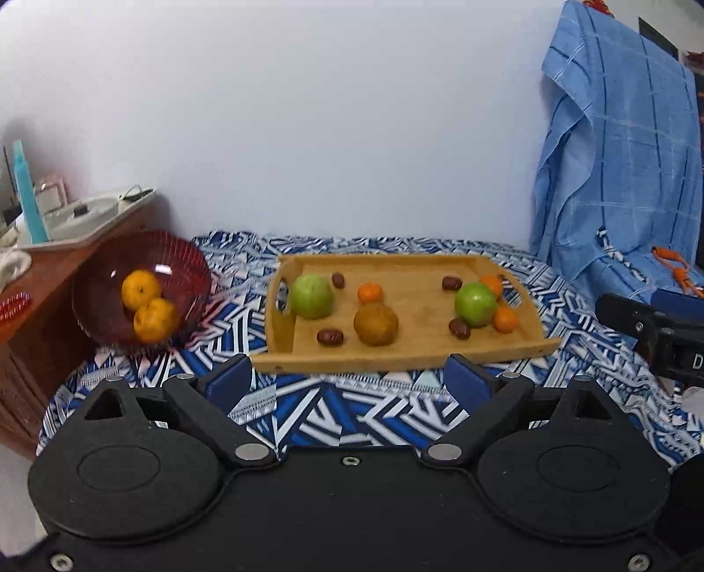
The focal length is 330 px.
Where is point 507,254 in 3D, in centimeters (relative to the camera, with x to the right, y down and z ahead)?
(36.3, -5.3, 69.3)

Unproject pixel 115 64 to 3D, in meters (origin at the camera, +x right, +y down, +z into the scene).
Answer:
(-0.555, -0.505, 0.502)

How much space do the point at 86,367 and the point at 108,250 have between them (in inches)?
7.23

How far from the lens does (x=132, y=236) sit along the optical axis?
0.443 m

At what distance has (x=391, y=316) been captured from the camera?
1.226 feet

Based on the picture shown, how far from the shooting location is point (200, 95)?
0.584 metres

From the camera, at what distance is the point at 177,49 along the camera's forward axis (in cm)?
51.8

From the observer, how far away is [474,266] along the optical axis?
0.565 meters

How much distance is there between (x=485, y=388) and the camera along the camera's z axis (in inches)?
4.00

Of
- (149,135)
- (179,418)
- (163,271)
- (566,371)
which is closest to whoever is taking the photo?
(179,418)

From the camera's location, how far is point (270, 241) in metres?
0.703

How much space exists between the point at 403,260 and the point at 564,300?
320 mm

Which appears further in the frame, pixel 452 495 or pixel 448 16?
pixel 448 16

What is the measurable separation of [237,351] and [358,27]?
2.130ft

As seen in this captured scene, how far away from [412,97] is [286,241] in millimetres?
422

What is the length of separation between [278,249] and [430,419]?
476 mm

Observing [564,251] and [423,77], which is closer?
[423,77]

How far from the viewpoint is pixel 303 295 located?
1.330 ft

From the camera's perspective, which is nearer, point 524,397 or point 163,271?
point 524,397

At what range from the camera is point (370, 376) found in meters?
0.354

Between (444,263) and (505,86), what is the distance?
0.462m

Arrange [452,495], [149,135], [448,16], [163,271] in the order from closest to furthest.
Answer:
[452,495] < [163,271] < [448,16] < [149,135]

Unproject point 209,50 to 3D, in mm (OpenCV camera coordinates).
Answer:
(-301, -487, 533)
